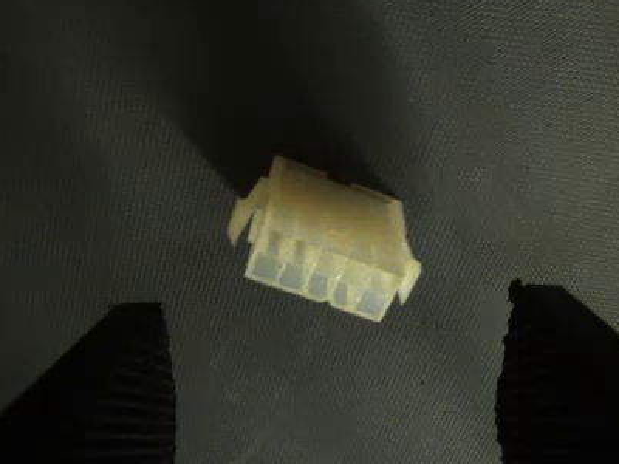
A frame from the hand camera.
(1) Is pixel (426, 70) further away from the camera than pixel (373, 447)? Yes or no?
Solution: no
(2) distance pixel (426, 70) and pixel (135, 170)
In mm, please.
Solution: Around 53 millimetres, point to point.
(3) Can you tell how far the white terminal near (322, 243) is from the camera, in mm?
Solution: 148 millimetres or so.
